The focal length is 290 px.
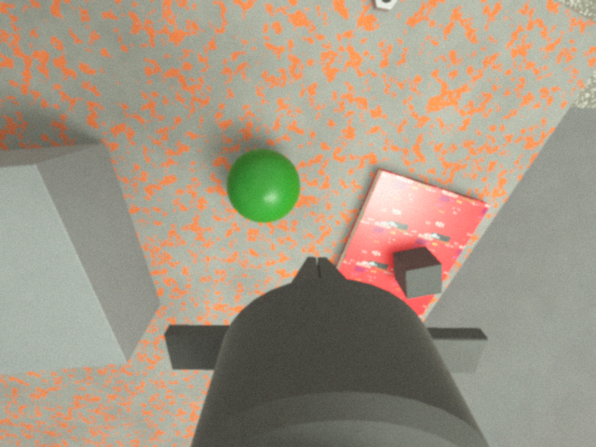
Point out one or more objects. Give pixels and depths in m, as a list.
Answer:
- cube (417, 272): 0.287 m
- book (407, 226): 0.306 m
- ball (263, 185): 0.227 m

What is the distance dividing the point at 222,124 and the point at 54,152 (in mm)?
138

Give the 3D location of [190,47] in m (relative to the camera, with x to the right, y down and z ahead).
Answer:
(-0.091, -0.148, 0.241)

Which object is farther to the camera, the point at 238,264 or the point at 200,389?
the point at 200,389

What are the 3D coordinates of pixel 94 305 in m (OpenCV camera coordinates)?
(-0.173, 0.070, 0.243)

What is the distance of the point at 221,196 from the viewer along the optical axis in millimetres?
297

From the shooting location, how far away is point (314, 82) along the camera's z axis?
0.26 metres

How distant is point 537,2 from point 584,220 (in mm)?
388

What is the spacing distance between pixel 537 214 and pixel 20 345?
765mm

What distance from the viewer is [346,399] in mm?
54

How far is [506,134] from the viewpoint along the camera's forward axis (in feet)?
0.93

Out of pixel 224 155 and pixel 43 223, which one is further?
pixel 224 155

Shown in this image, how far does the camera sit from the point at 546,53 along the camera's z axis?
256 millimetres

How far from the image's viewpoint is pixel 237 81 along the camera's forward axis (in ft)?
0.83

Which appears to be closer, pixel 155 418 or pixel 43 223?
pixel 43 223

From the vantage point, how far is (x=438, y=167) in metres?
0.29

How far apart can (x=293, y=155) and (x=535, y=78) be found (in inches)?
9.21

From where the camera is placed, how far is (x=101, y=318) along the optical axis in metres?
0.25
